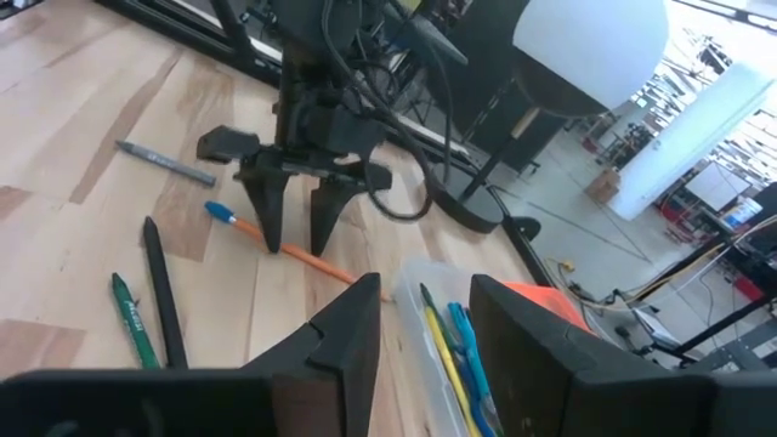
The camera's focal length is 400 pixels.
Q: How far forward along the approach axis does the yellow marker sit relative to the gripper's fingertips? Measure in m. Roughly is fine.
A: around 0.15 m
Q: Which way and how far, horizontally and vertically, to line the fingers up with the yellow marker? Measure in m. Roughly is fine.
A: right 0.05 m and down 0.21 m
